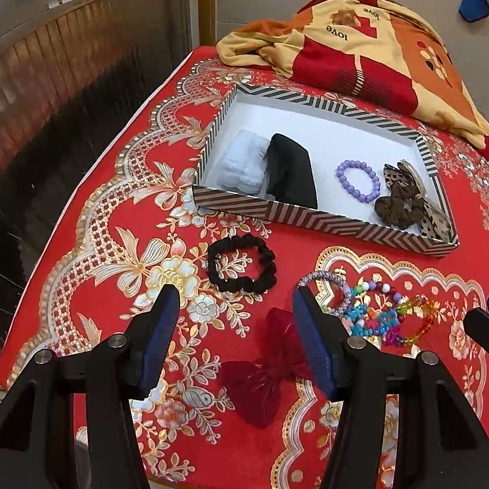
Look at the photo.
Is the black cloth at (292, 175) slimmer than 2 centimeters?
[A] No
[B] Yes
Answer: A
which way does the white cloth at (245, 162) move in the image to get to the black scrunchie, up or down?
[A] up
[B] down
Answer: B
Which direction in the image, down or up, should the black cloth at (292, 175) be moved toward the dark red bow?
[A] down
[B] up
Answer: A
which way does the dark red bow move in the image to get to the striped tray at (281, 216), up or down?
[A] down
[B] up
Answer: B
